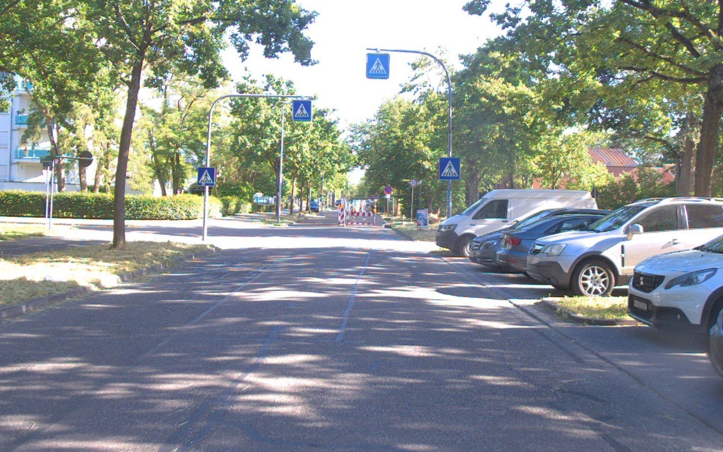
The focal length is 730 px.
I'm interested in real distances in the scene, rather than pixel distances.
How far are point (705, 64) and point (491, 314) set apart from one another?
10735 mm

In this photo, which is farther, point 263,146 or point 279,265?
point 263,146

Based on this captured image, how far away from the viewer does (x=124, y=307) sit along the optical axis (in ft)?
35.5

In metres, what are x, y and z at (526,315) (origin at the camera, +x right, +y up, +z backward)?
(2.39, -1.23, -10.52)

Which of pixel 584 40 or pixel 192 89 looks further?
pixel 192 89

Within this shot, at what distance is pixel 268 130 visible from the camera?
59085mm

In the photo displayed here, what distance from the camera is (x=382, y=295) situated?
12.2m

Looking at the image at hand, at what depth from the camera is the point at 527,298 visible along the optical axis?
40.4ft

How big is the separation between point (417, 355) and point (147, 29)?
1552 cm

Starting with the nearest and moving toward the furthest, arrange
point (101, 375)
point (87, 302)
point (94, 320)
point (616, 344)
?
point (101, 375), point (616, 344), point (94, 320), point (87, 302)

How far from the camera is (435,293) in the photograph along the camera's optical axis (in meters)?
12.8

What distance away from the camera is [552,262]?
12786mm

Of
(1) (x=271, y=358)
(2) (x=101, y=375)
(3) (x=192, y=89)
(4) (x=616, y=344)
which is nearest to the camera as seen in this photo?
(2) (x=101, y=375)

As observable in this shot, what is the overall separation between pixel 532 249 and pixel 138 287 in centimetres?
735

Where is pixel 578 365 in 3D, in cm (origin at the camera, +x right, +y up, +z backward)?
(212, -131, -712)

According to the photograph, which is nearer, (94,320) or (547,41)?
(94,320)

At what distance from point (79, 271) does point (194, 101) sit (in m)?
52.3

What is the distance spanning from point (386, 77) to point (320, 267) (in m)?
10.3

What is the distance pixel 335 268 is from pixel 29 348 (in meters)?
9.81

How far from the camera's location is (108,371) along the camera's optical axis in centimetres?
651

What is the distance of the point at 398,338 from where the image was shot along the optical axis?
27.4 ft

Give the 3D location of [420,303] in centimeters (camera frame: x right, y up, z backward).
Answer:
(93, -116, -1150)

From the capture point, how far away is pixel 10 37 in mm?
24156
